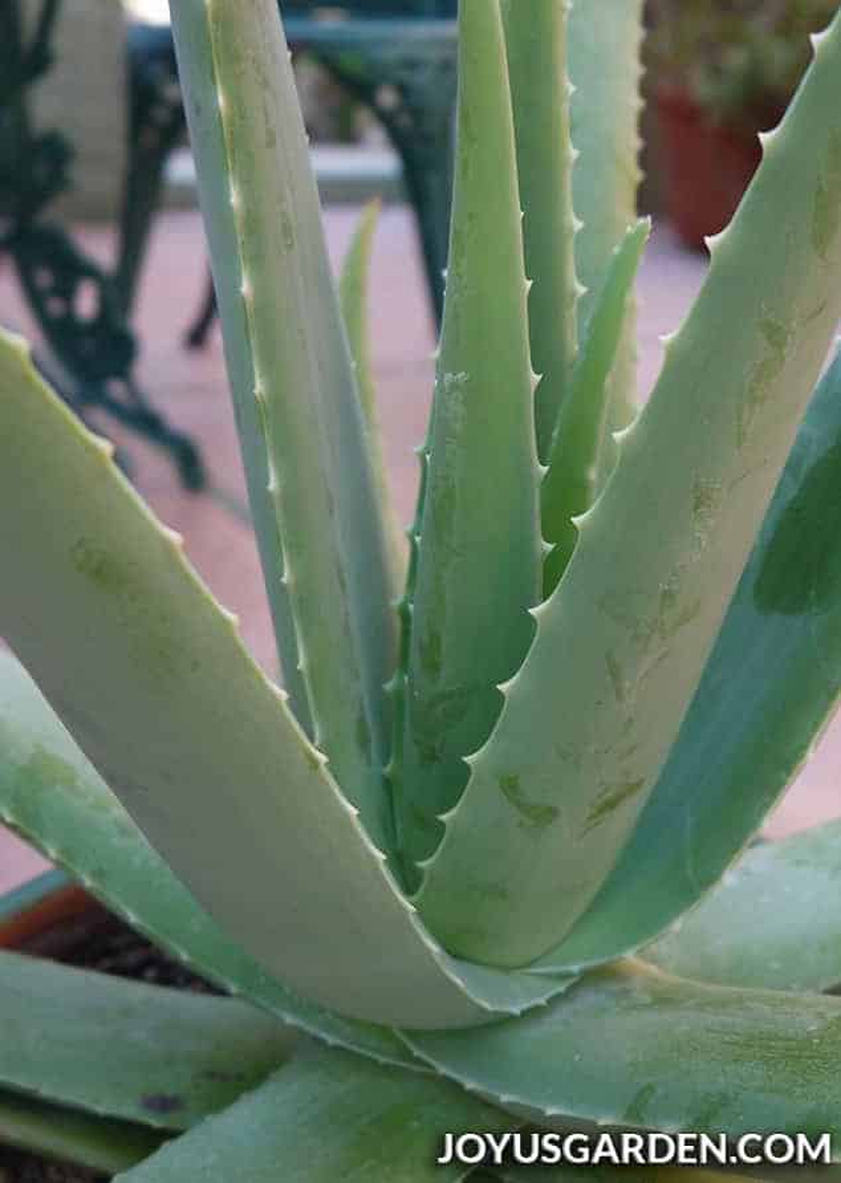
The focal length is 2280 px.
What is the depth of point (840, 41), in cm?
129.9
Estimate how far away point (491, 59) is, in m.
1.383
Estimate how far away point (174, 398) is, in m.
3.223
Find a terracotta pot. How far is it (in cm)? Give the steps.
Pixel: (703, 165)
Edge pixels: (693, 100), (703, 246)
Size in pixels = sqrt((703 - 693)**2 + (246 - 100)**2) = 146 px
Actual size ~ 25.0 cm
Depth = focal length * actual size / size in pixels = 2280 * 25.0 / 146 = 390.4 cm
